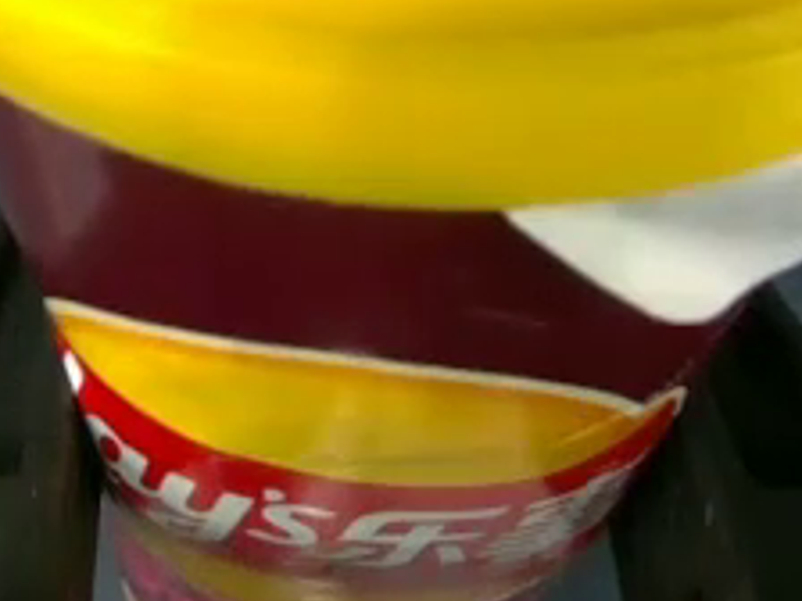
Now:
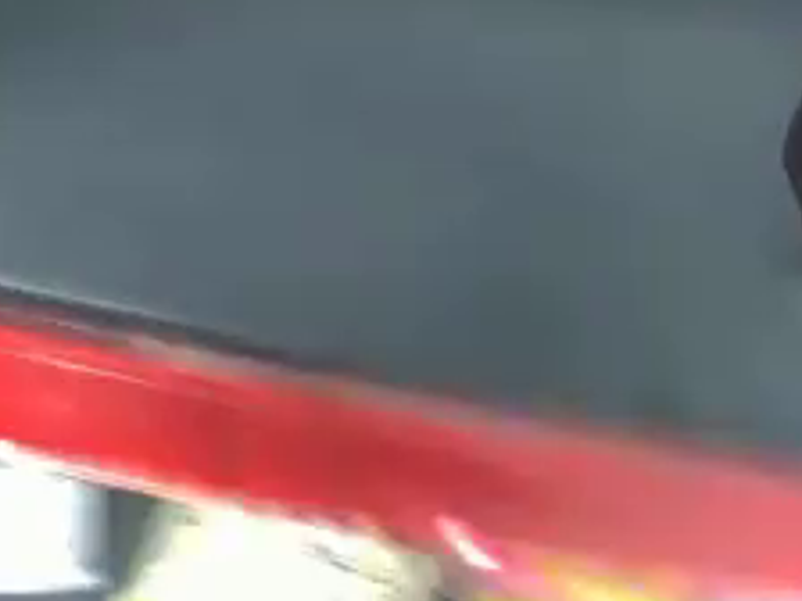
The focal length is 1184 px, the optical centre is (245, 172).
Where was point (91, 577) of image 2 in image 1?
out of view
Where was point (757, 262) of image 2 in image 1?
out of view
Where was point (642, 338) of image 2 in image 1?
out of view
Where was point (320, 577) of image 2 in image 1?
out of view
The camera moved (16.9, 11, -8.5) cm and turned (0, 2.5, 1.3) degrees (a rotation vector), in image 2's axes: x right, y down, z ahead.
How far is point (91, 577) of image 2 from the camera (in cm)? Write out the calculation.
Match in image 1: out of view, so can't triangulate
Depth ≈ 65.9 cm
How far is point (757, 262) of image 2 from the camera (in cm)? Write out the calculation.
Match in image 1: out of view, so can't triangulate
Depth ≈ 31.5 cm
